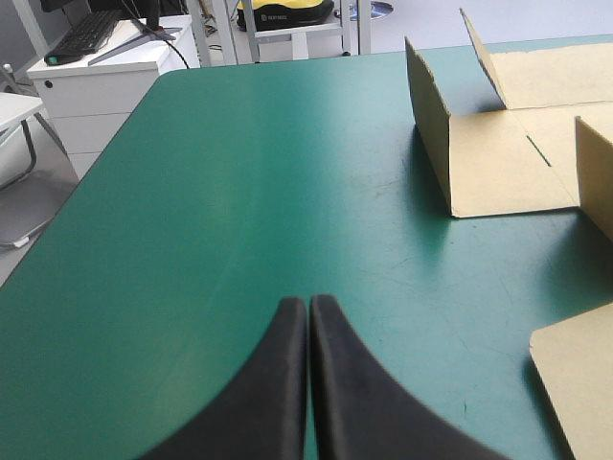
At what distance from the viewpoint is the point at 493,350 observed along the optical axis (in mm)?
305

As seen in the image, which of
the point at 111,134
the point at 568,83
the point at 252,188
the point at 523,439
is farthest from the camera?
the point at 111,134

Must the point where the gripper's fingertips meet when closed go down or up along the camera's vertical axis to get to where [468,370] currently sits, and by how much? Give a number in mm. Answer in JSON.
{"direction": "down", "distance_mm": 70}

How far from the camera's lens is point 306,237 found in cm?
40.9

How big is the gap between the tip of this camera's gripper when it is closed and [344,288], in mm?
242

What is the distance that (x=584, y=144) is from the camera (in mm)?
378

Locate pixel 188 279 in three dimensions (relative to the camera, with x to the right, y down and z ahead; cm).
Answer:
(-9.2, 5.9, 38.2)

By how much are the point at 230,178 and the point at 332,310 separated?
0.40 meters

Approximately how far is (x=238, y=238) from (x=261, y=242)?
23 mm

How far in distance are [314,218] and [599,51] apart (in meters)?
0.50

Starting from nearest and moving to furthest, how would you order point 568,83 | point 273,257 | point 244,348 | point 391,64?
point 244,348
point 273,257
point 568,83
point 391,64

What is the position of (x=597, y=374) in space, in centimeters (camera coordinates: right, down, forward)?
(17.5, 10.0, 28.5)

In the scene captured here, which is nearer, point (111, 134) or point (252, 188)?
point (252, 188)

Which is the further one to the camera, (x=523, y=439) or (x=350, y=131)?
(x=350, y=131)

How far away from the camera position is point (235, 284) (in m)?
0.37

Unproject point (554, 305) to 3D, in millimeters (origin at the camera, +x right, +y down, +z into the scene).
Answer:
(172, 68, 328)

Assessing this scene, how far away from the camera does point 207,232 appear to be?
0.43m

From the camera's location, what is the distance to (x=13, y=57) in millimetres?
2199

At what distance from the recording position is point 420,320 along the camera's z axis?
328 millimetres

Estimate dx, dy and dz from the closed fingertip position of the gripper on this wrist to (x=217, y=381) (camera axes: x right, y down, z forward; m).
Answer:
(-0.056, 0.081, 0.186)

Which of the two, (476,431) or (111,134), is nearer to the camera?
(476,431)

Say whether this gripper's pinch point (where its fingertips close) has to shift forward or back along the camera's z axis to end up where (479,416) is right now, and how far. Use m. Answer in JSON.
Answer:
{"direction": "forward", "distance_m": 0.152}

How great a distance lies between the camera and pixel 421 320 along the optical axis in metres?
0.33

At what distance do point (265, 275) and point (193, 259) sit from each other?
0.07 meters

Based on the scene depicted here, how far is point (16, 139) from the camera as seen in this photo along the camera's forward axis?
2393 mm

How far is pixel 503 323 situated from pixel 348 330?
0.853ft

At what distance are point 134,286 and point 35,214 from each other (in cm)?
175.5
